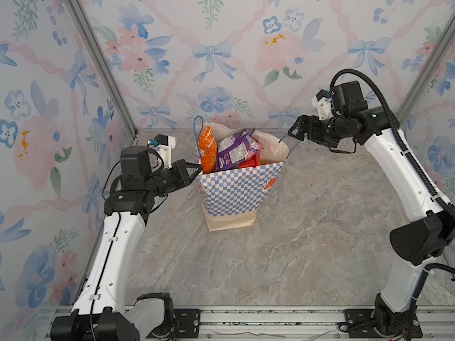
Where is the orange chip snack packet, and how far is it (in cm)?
(208, 145), 83.9 cm
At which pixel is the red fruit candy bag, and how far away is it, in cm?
(256, 159), 79.9 cm
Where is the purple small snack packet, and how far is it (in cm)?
(232, 150), 84.1 cm
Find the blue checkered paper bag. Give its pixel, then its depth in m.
(232, 198), 0.812 m
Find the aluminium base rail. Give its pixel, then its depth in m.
(290, 329), 0.750 m
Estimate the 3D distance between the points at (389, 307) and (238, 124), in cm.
88.0
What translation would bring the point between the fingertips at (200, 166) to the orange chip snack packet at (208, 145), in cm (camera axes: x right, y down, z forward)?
1.1, -6.2, 7.8
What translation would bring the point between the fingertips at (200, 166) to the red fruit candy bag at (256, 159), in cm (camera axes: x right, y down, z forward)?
15.6, -1.9, 3.8
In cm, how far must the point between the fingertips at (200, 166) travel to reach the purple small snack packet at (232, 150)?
12.6
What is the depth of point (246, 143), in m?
0.816
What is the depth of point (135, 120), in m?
1.217
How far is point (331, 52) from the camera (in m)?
0.988
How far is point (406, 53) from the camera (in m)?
0.997
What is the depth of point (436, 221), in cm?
46.5
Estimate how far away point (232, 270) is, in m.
0.849
